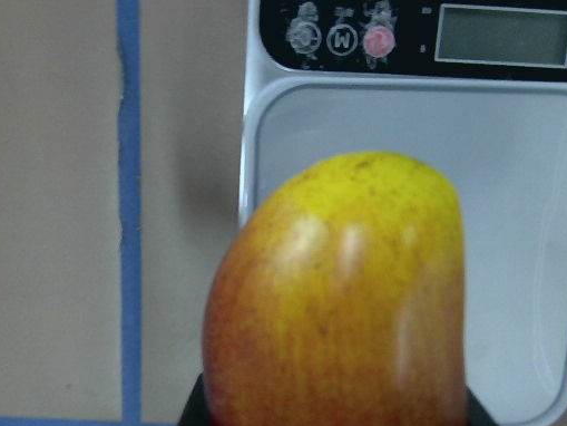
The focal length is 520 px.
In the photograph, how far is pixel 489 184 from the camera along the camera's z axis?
0.213 meters

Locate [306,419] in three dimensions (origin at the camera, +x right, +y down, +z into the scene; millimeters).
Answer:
(6, 50, 122)

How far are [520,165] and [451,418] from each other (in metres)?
0.124

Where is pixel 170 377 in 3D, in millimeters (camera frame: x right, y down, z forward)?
(-55, 80, 249)

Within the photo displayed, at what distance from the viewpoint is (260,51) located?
205 mm

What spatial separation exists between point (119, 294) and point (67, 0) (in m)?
0.131

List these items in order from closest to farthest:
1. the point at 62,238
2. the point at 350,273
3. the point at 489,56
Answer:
the point at 350,273 → the point at 489,56 → the point at 62,238

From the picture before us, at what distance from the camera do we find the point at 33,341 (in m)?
0.242

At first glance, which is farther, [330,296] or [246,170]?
[246,170]

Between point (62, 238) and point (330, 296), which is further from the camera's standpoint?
point (62, 238)

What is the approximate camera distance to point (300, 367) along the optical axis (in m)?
0.122

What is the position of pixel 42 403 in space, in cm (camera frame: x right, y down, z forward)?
(-11.8, 9.3, 24.9)

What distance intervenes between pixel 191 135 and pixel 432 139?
0.103m

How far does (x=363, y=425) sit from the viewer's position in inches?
4.74

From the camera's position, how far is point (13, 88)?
222 mm

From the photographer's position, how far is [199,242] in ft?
0.780

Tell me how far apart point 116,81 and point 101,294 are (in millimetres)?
98

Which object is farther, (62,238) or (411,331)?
(62,238)

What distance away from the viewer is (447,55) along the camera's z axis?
0.672ft

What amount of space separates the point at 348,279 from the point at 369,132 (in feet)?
0.334

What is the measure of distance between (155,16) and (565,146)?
179 millimetres

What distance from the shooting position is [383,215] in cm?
12.3

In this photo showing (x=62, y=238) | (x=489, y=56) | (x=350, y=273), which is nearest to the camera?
(x=350, y=273)
